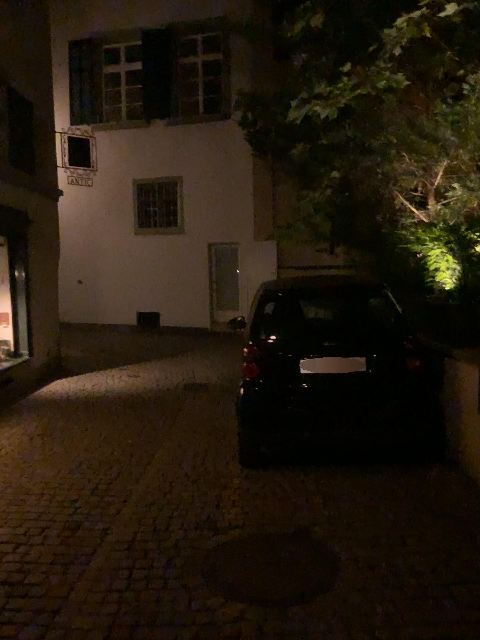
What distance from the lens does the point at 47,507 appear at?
367 centimetres

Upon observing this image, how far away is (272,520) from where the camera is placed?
3.39 m

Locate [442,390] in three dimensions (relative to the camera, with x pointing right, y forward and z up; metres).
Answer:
(1.71, 4.48, -0.65)

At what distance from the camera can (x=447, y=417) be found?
14.2 ft

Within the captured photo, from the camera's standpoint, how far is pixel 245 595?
260 cm

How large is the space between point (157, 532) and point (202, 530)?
277mm

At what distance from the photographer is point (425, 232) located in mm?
4512

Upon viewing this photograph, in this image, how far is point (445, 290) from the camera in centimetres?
457

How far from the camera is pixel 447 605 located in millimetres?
2445

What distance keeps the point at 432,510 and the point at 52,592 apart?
2287 millimetres

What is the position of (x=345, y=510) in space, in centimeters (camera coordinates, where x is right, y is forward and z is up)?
(69, 345, -128)

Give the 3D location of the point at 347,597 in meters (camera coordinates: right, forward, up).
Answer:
(0.52, 2.55, -1.36)

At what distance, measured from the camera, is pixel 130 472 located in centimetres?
430

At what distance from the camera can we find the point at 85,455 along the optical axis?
4703 millimetres

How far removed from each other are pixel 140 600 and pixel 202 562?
0.42 m
